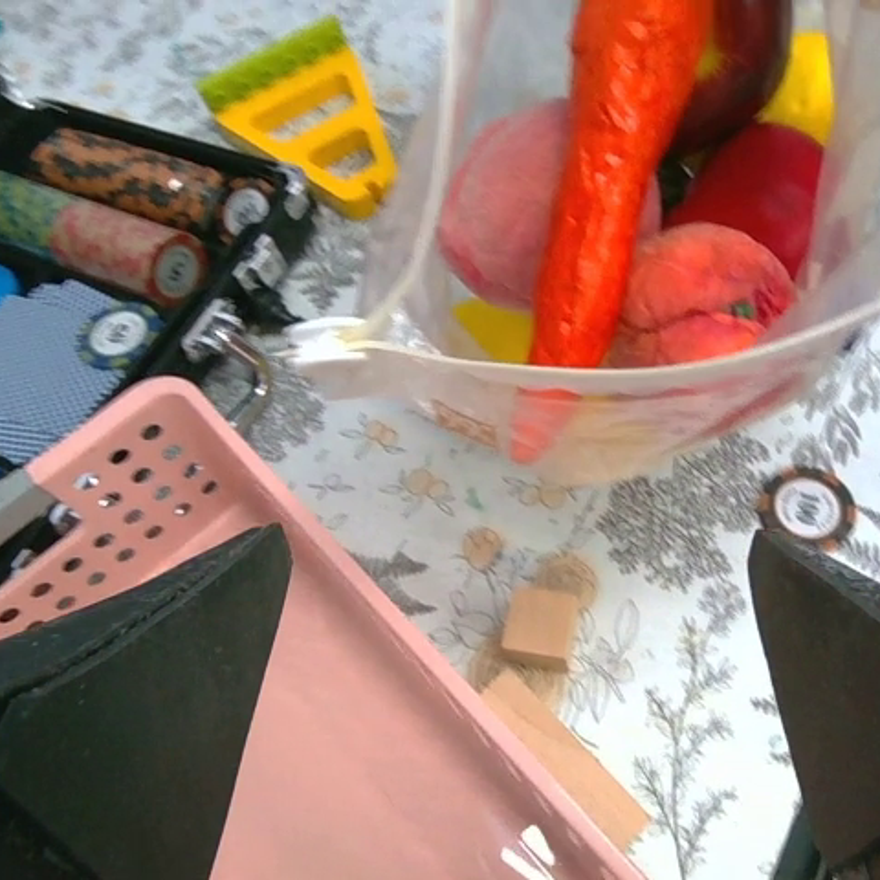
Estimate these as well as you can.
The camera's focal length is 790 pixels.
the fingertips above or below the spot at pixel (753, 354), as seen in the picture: below
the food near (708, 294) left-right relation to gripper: right
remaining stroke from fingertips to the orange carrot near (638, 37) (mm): 129
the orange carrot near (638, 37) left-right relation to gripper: right
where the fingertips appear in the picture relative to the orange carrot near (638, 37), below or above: below
